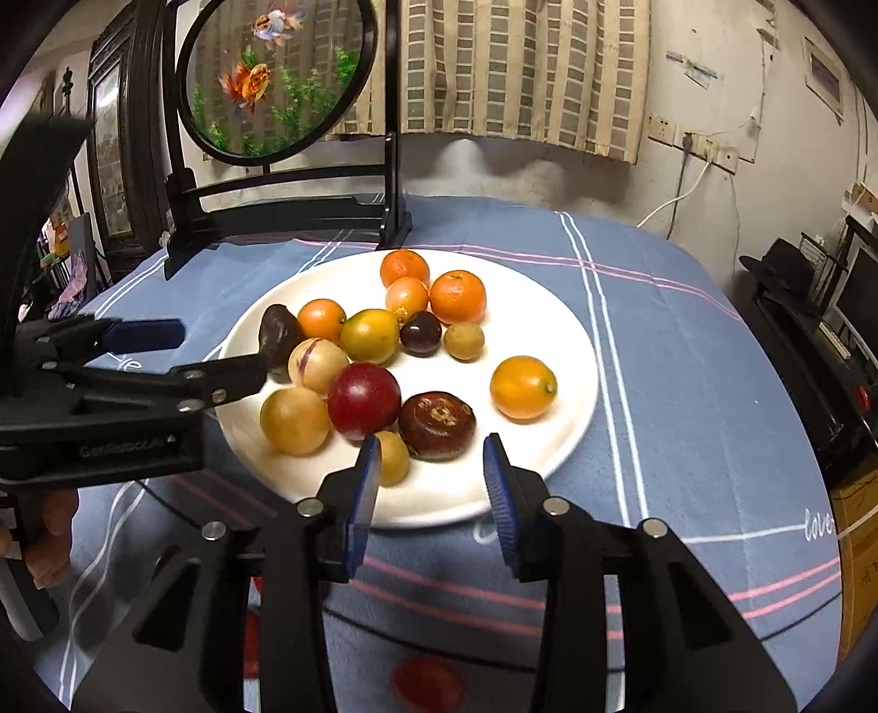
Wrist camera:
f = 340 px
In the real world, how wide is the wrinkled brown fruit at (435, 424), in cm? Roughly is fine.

Approximately 4 centimeters.

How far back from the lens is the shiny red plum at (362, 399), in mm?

Estimated at 167 millimeters.

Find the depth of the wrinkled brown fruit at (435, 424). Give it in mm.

Estimated at 171 millimeters.

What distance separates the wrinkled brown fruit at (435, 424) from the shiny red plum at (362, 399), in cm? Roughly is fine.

~4 centimeters

